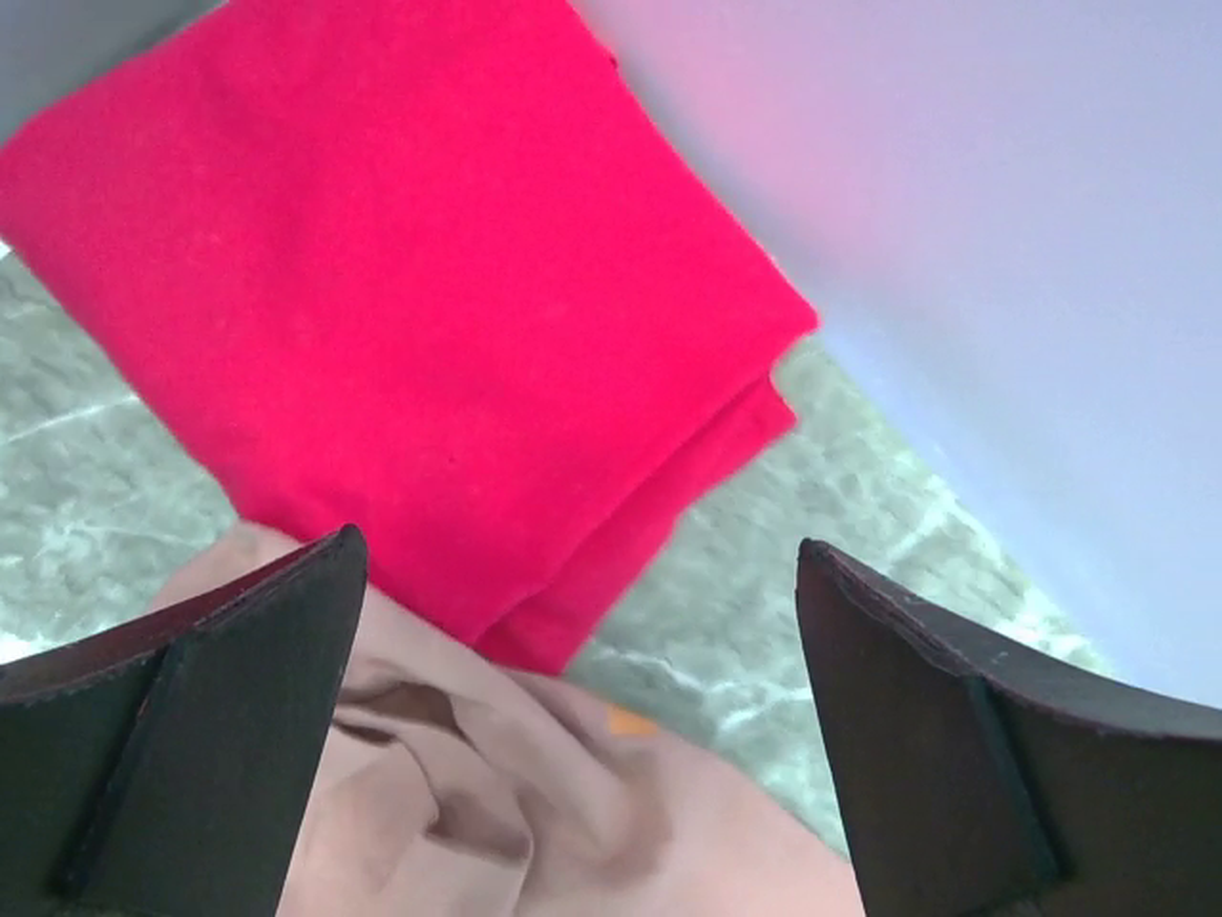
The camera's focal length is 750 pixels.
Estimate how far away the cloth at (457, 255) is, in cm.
28.6
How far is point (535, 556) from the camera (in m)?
0.269
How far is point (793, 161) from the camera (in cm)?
28.8
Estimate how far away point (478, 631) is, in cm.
25.7
